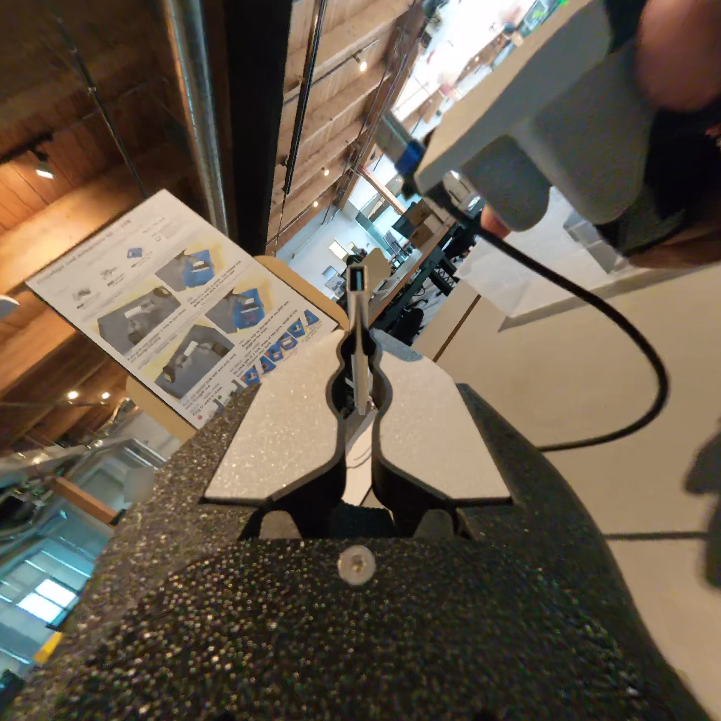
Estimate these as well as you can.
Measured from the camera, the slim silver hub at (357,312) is 11 centimetres away.
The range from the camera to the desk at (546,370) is 30 centimetres.
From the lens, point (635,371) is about 22 centimetres away.
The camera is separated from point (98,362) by 471 centimetres.
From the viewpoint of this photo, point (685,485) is 16 centimetres away.
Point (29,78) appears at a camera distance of 176 centimetres.
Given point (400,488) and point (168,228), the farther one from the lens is point (168,228).
